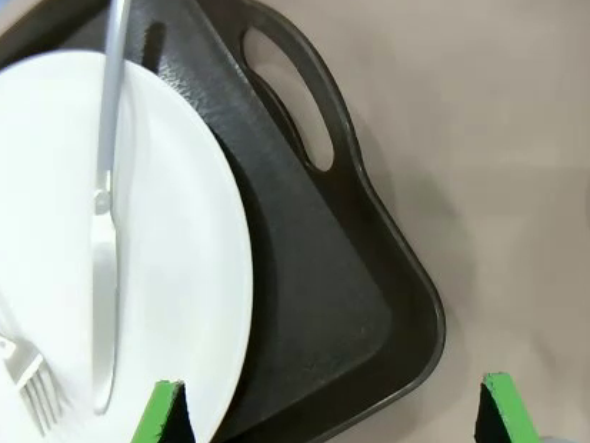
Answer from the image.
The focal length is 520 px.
<question>In this picture, how far from the camera is the spot at (232,199) in cm? Number only.</question>
<answer>23</answer>
<question>Estimate how far from the lens the spot at (269,302) is. Measure in cm. Number only.</question>
<answer>24</answer>
<question>what is distance of the spot at (313,249) to the camera
Measure in cm. Number only.</question>
<answer>24</answer>
<question>How much distance separates the camera from the spot at (206,12) in cm? Number only.</question>
<answer>27</answer>
